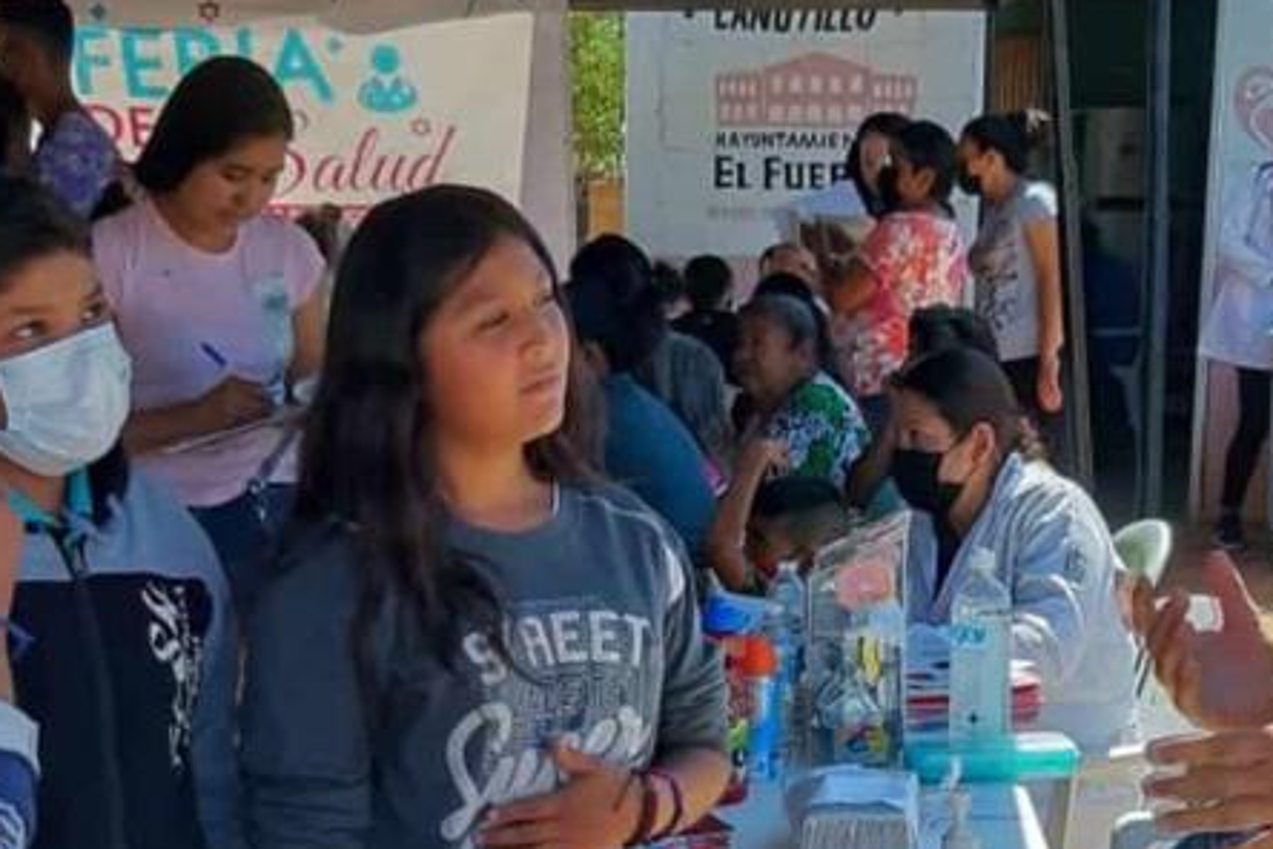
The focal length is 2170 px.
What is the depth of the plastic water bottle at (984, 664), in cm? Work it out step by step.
Edge pixels: (981, 554), (980, 750)
Actual span ≈ 31.8 cm
Apparent span = sqrt((981 - 980)^2 + (750 - 554)^2) = 196 px
Depth = focal length * actual span / apparent span = 2170 * 31.8 / 196 = 352.1 cm
